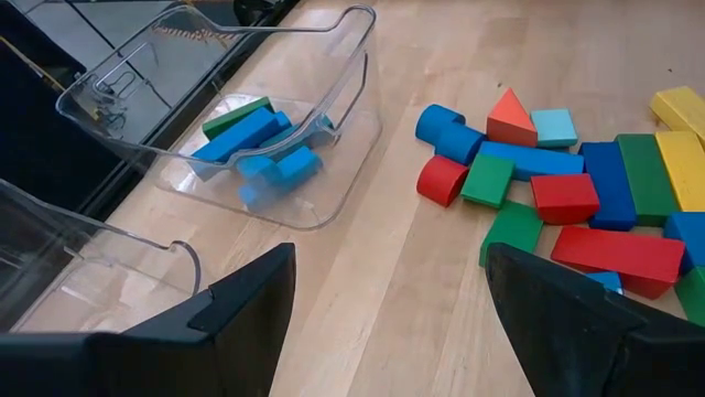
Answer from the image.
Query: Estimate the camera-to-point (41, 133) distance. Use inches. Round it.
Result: 14 inches
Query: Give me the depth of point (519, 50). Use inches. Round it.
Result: 15 inches
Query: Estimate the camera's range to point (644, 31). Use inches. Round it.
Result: 14 inches
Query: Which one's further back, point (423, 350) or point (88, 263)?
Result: point (88, 263)
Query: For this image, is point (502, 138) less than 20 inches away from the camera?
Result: yep
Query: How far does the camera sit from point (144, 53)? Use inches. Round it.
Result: 14 inches
